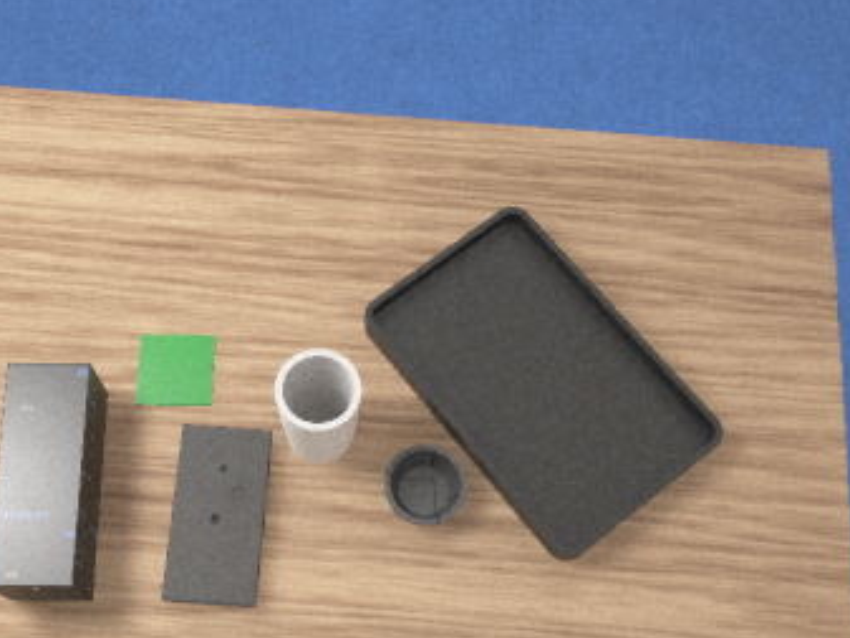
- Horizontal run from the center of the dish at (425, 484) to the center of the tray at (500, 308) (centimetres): 11
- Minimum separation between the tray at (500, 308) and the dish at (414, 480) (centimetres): 1
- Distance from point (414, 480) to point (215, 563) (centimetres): 13
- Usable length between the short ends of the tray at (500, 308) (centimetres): 20
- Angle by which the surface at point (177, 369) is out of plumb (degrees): 90
